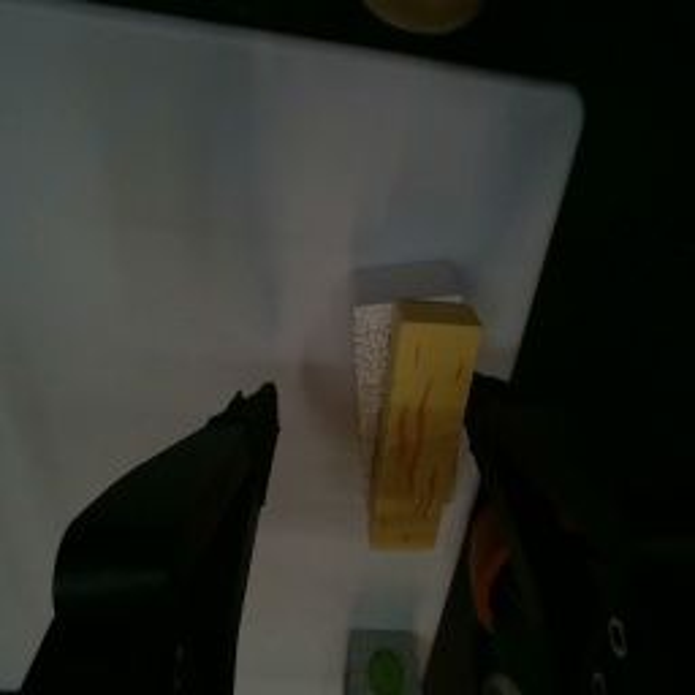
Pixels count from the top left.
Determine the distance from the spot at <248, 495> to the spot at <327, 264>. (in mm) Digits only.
72
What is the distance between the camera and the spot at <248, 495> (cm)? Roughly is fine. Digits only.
12
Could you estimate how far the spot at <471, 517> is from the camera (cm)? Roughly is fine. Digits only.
21
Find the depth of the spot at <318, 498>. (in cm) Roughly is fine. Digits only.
21
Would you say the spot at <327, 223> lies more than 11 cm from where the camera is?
yep
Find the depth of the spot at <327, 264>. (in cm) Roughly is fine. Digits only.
16
